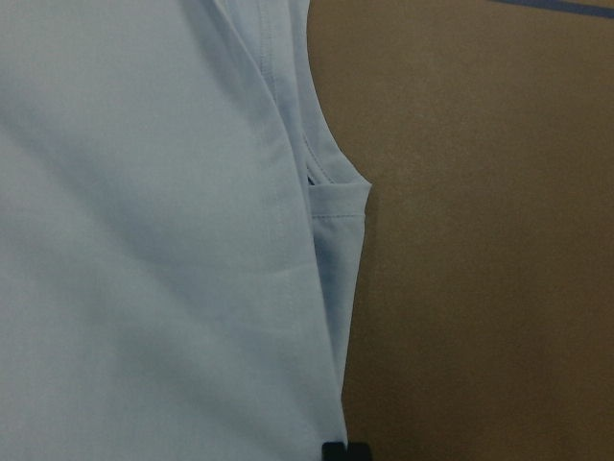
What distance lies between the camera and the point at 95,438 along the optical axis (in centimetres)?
18.3

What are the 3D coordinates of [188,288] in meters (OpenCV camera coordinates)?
(-0.057, 0.028, 0.210)

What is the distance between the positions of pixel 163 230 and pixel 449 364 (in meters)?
0.151

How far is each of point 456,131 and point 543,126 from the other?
0.174 ft

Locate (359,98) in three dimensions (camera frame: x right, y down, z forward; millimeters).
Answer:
(30, -77, 263)

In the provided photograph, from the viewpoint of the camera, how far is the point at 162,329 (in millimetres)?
202

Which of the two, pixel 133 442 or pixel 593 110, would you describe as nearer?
pixel 133 442

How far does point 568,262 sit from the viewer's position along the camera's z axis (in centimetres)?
22.7

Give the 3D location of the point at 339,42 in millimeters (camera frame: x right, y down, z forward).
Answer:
(19, -117, 280)

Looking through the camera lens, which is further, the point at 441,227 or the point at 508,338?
the point at 441,227

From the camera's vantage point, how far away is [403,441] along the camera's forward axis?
189 mm

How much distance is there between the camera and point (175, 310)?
20.6 centimetres

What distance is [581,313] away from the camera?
0.216 meters

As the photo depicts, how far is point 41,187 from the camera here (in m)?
0.228

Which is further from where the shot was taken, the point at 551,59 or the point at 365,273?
the point at 551,59

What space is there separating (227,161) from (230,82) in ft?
0.180

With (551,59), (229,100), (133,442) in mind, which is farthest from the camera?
(551,59)

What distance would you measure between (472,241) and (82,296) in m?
0.193

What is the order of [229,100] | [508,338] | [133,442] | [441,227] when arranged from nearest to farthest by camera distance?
[133,442]
[508,338]
[441,227]
[229,100]

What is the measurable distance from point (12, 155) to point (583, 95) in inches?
13.02

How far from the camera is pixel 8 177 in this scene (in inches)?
9.03

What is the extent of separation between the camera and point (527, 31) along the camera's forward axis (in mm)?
291
